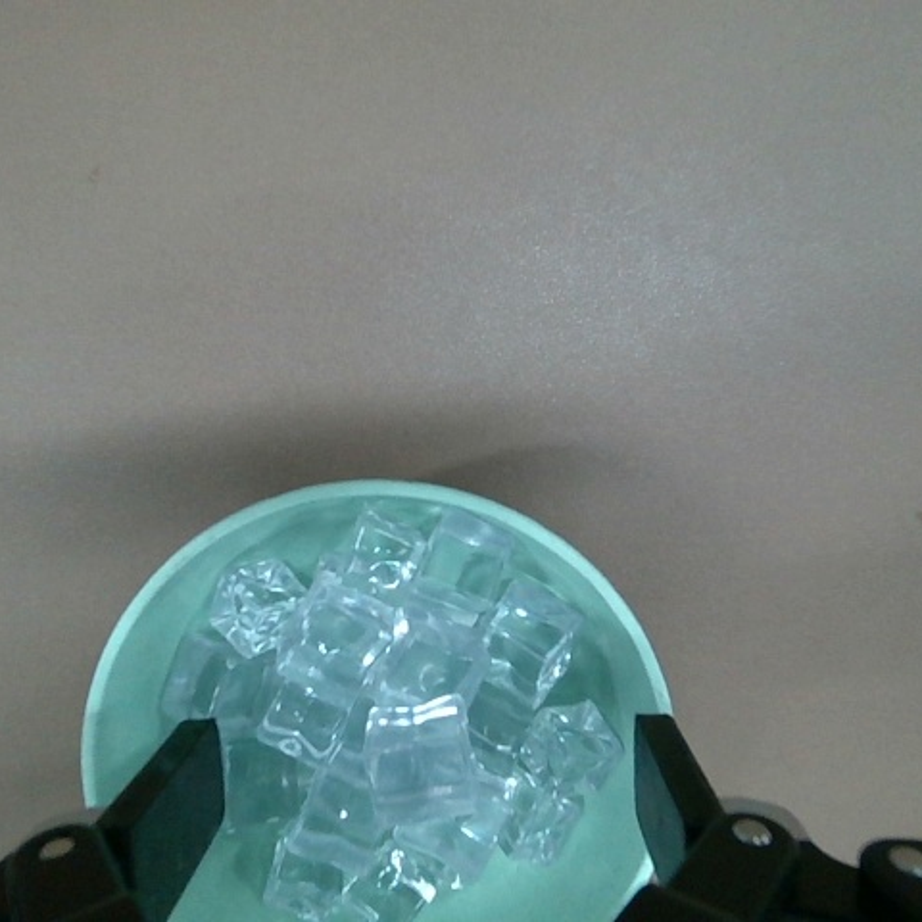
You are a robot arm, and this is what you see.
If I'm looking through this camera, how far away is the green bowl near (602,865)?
18.3 cm
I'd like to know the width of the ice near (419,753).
2.7 cm
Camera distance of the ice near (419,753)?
19.3 cm
